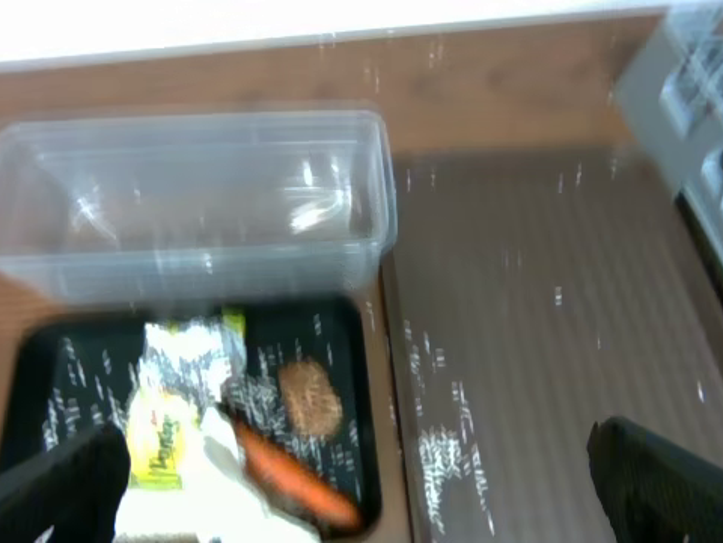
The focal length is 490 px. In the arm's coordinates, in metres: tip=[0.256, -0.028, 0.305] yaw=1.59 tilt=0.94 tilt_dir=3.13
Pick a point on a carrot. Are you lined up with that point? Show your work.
Carrot: at (274, 466)
Spot straight below the gripper: (341, 507)
Error right in the picture ≈ -0.048 m
Error up in the picture ≈ 0.027 m
Picture right, in the arm's axes = (cos(yaw), sin(yaw)) = (cos(1.59), sin(1.59)) = (-0.019, 1.000)
Picture up, in the arm's axes = (-sin(yaw), cos(yaw)) = (-1.000, -0.019)
Move = error right × picture right + error up × picture up = -0.048 × (-0.019, 1.000) + 0.027 × (-1.000, -0.019) = (-0.026, -0.049) m
Goal = tip + move = (0.256, -0.028) + (-0.026, -0.049) = (0.230, -0.077) m
Length of the move = √((-0.026)² + (-0.049)²) = 0.055 m
Lined up (within 0.02 m)? 0.055 ≥ 0.02, so no
